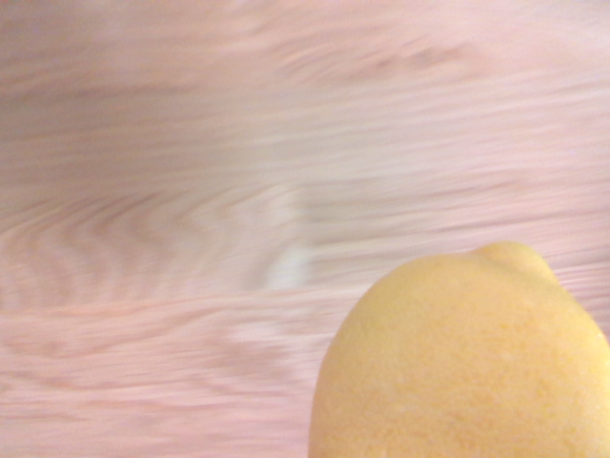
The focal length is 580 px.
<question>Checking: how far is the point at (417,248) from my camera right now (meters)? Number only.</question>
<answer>0.251</answer>
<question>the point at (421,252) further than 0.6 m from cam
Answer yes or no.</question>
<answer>No</answer>
